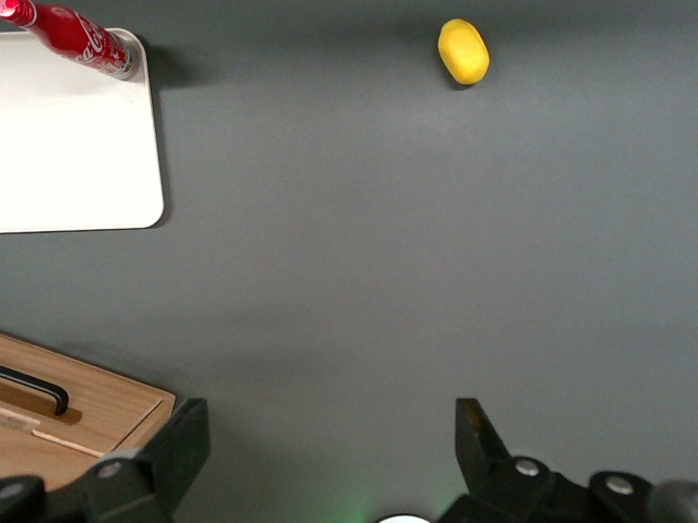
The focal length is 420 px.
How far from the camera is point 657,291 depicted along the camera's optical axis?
630 mm

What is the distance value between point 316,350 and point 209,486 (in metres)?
0.310

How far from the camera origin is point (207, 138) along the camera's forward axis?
59.4 centimetres

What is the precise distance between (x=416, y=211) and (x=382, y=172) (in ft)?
0.245

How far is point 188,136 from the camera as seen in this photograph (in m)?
0.594

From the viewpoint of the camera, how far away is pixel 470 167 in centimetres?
59.6

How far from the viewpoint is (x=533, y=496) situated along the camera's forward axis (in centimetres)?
8.5

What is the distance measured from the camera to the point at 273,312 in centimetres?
64.3

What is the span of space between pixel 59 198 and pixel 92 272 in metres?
0.117

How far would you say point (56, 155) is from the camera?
0.601 meters

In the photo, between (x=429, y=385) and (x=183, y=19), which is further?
(x=429, y=385)

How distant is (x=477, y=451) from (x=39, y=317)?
2.469 feet

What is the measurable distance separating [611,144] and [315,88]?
1.386ft

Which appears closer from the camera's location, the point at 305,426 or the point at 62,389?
the point at 62,389

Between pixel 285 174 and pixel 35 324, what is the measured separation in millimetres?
461

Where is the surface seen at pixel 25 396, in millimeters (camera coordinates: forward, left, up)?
(547, 432, -176)

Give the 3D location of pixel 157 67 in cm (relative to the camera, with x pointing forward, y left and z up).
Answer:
(57.6, 27.2, 27.0)

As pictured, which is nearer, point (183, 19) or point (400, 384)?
point (183, 19)

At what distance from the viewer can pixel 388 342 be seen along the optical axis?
650 mm

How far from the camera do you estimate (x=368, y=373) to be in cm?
66.1

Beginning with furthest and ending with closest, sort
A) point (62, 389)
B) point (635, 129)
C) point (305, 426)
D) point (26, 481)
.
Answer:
point (305, 426), point (635, 129), point (62, 389), point (26, 481)

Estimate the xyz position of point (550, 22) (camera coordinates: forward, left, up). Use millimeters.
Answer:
(557, -263, 322)

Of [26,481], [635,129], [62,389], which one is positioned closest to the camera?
[26,481]
